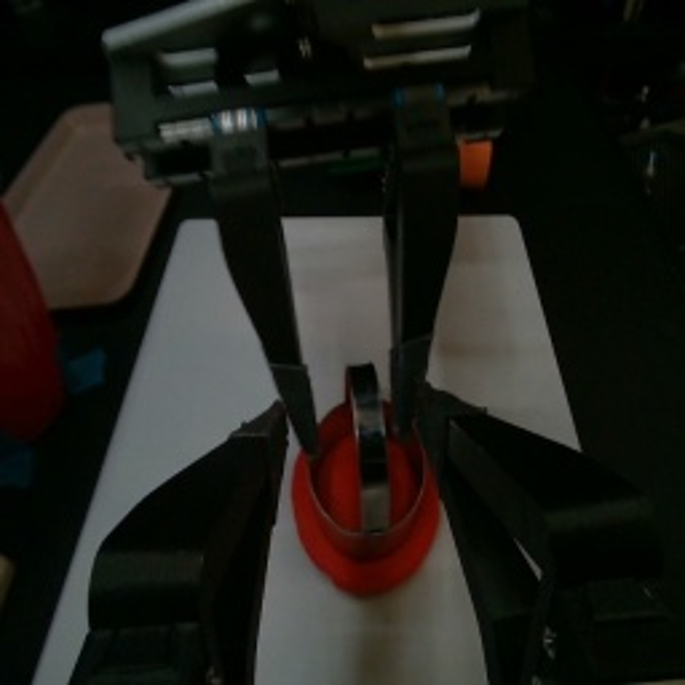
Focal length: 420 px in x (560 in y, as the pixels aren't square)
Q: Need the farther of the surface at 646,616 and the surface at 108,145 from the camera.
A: The surface at 108,145
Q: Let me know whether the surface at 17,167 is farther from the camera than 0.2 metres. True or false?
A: True
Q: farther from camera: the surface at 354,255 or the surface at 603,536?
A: The surface at 354,255
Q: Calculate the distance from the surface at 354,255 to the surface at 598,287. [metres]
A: Roughly 0.166 metres
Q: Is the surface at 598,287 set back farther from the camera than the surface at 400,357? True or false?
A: True
